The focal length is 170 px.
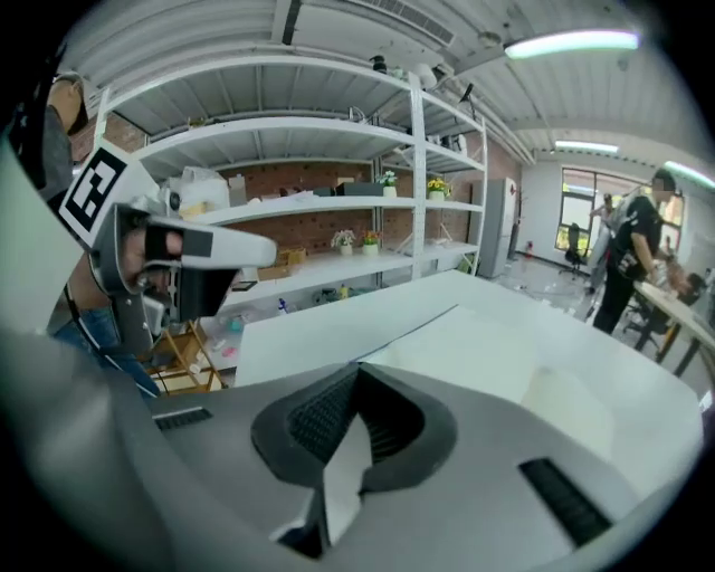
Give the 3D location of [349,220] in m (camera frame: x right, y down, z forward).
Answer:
(-0.092, -0.606, 1.584)

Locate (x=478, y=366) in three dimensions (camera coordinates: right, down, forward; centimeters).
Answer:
(15.9, 11.1, 18.4)

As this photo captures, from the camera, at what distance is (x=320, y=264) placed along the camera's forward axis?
118.7cm

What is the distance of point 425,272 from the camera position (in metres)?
2.161

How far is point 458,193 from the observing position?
83.54 inches

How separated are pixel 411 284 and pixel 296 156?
1.388 m

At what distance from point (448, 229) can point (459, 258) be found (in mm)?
576

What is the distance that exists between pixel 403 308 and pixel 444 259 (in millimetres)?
2338

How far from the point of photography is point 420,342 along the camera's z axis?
0.241 m

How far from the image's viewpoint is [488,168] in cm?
230.5

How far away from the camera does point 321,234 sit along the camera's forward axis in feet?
5.005

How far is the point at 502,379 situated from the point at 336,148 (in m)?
1.465

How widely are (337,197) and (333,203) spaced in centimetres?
4.3

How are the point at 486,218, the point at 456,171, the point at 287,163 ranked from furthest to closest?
the point at 486,218 > the point at 456,171 > the point at 287,163

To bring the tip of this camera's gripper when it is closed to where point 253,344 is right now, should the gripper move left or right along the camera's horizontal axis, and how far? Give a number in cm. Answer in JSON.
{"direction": "left", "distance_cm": 16.5}

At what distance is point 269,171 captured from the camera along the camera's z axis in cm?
116.3

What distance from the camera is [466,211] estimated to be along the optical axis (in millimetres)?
2303

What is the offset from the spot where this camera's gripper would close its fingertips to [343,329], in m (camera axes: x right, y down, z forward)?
(-0.019, 0.025, 0.175)

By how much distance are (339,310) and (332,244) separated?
3.730ft

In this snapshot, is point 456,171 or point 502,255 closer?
point 456,171

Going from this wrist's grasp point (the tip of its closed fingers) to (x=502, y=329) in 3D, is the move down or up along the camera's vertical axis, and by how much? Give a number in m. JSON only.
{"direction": "down", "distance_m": 0.028}

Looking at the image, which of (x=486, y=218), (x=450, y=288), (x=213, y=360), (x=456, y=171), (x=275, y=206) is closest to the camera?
(x=450, y=288)

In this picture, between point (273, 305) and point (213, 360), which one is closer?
point (213, 360)

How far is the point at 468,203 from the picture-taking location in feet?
7.476

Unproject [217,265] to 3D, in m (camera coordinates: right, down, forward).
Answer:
(-0.099, -0.012, 0.098)

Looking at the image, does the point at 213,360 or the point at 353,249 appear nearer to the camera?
the point at 213,360

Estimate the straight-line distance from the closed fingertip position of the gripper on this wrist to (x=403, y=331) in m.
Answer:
0.183
